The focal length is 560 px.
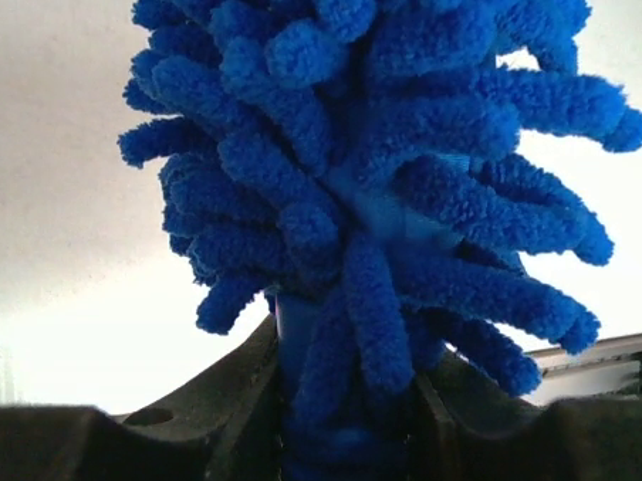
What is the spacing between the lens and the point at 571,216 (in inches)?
3.29

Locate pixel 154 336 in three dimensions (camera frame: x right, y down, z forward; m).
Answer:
(-0.095, 0.055, 0.322)

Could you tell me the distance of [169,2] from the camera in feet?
0.325

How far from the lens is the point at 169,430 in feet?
0.228

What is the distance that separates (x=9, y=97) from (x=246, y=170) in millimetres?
258

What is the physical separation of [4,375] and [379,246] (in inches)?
10.90

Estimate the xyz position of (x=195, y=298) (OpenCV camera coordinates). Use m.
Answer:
(-0.073, 0.034, 0.329)

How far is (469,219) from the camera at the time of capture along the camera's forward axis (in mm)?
84

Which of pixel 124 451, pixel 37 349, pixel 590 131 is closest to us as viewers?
pixel 124 451

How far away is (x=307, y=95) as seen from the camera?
0.085 meters

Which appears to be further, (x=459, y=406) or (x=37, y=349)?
(x=37, y=349)

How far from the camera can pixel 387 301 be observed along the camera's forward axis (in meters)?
0.088

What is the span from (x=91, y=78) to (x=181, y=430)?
281mm

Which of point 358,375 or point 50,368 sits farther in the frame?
point 50,368

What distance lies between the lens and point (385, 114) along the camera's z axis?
8.4cm

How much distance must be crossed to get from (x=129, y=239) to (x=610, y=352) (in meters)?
0.391

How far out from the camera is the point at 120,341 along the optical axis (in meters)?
0.316

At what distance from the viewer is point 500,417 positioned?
72 mm

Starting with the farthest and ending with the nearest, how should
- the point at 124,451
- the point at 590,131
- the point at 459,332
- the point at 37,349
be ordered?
the point at 37,349
the point at 459,332
the point at 590,131
the point at 124,451

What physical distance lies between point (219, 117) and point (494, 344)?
0.060 metres

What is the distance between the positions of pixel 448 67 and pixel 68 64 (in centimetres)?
27.7

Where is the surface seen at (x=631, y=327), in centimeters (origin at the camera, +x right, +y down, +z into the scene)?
(26.9, 7.5, 46.7)

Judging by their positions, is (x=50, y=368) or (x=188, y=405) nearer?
(x=188, y=405)
